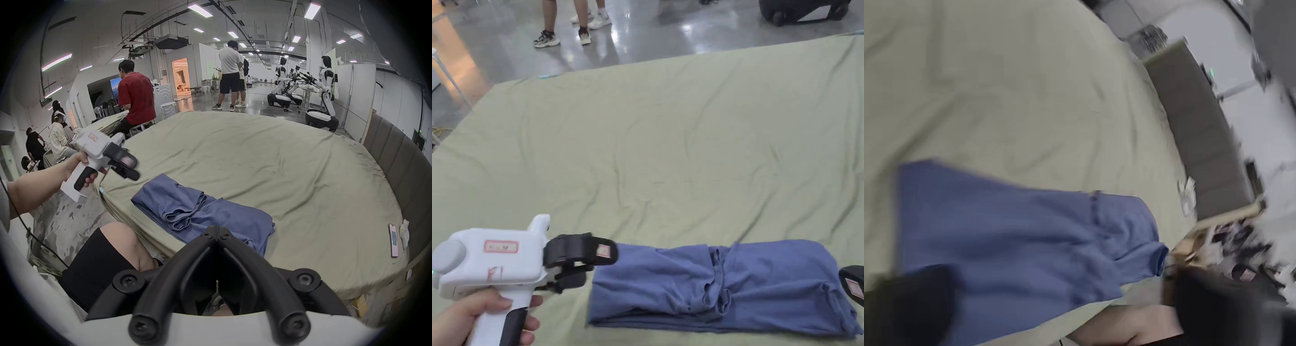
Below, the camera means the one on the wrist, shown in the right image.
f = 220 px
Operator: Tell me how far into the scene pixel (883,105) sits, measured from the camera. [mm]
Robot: 139 mm
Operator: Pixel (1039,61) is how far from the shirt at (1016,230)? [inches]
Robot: 13 in
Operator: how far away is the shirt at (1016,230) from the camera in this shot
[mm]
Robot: 203 mm
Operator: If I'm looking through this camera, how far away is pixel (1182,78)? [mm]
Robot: 1242 mm
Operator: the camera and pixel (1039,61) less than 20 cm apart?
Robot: no
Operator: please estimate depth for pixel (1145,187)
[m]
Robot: 0.59 m
